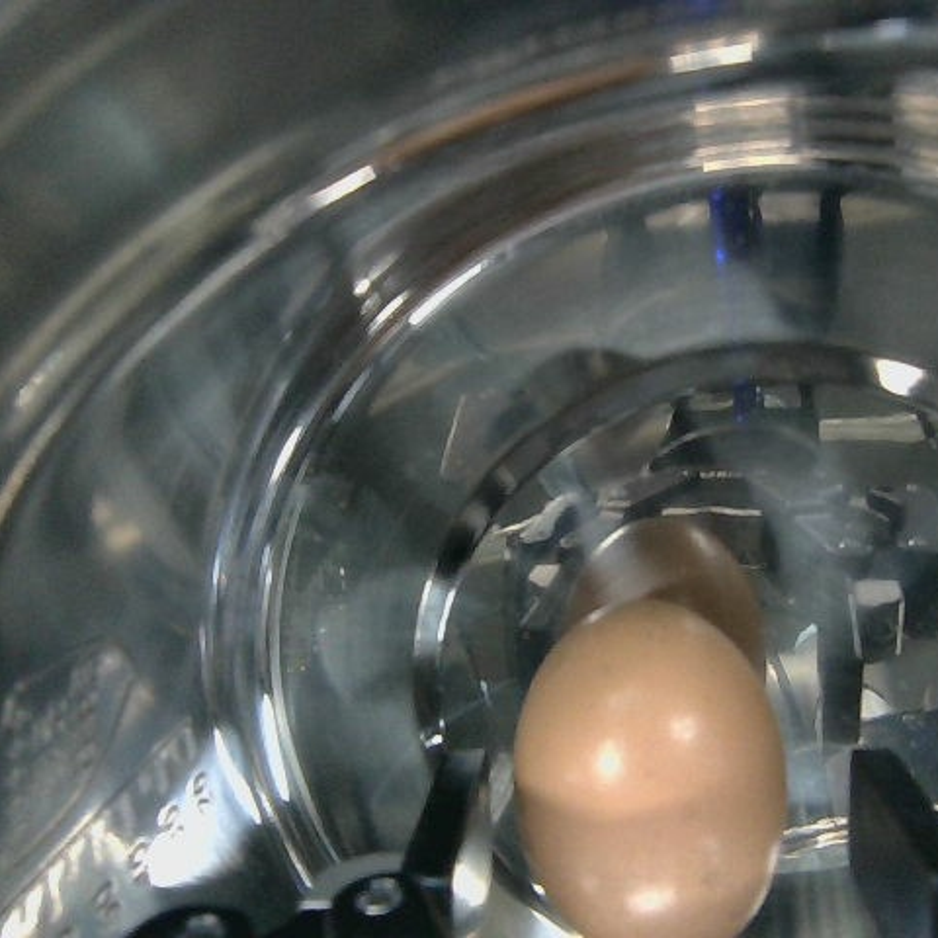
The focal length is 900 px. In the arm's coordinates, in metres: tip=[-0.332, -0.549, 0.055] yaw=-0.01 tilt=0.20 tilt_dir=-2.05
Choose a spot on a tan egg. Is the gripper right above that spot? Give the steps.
Tan egg: at (647, 770)
Where the gripper would land: (668, 732)
Error right in the picture ≈ -0.002 m
Error up in the picture ≈ 0.028 m, after correcting for the viewing angle (in raw pixels, the point is below the landing spot)
Picture right, in the arm's axes = (cos(yaw), sin(yaw)) = (cos(-0.01), sin(-0.01)) = (1.000, -0.010)
Picture up, in the arm's axes = (-sin(yaw), cos(yaw)) = (0.010, 1.000)
Move = error right * picture right + error up * picture up = -0.002 * (1.000, -0.010) + 0.028 * (0.010, 1.000) = (-0.002, 0.028) m
Goal = tip + move = (-0.332, -0.549) + (-0.002, 0.028) = (-0.334, -0.521) m
Distance to move = sqrt((-0.002)^2 + 0.028^2) = 0.028 m
Lined up (within 0.02 m)? 0.028 >= 0.02, so no
